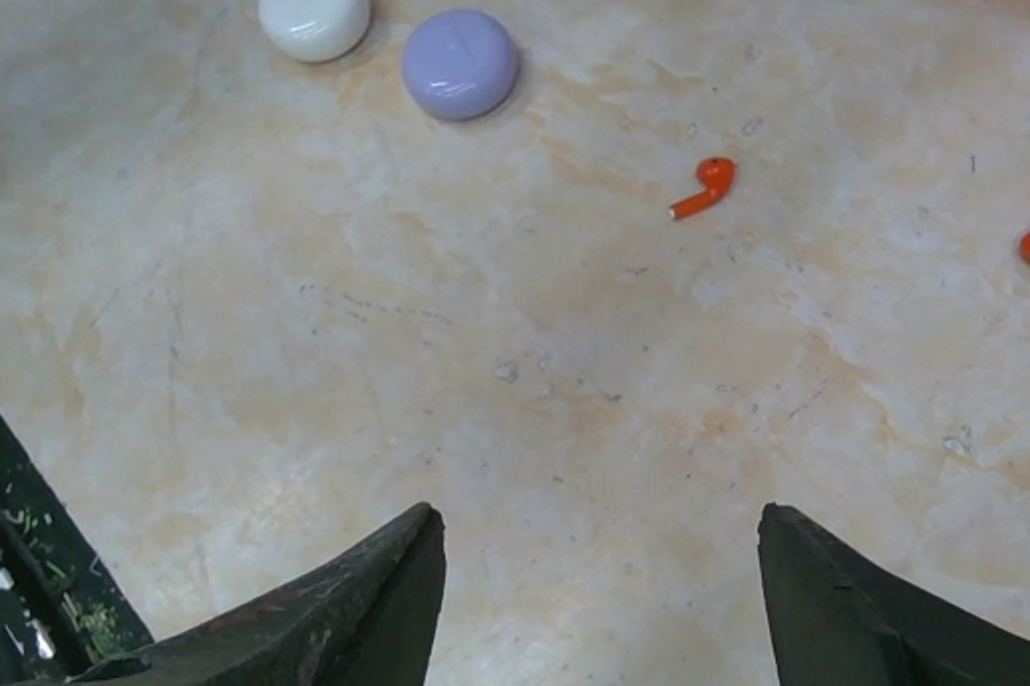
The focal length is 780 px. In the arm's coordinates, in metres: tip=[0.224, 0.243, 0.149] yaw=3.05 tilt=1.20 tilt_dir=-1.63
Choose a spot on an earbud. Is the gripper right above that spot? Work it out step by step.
Earbud: pixel (716, 171)
Going straight down, the gripper lands at: (639, 592)
Offset right in the image ≈ 0.032 m
Offset up in the image ≈ 0.165 m
Image right, in the arm's axes = (cos(yaw), sin(yaw)) = (cos(3.05), sin(3.05)) = (-0.996, 0.091)
Image up, in the arm's axes = (-sin(yaw), cos(yaw)) = (-0.091, -0.996)
Move = offset right · image right + offset up · image up = 0.032 · (-0.996, 0.091) + 0.165 · (-0.091, -0.996) = (-0.047, -0.161) m
New position = tip + move = (0.224, 0.243) + (-0.047, -0.161) = (0.177, 0.082) m
Length of the move = √((-0.047)² + (-0.161)²) = 0.168 m
Lined up (within 0.02 m)? 0.168 ≥ 0.02, so no
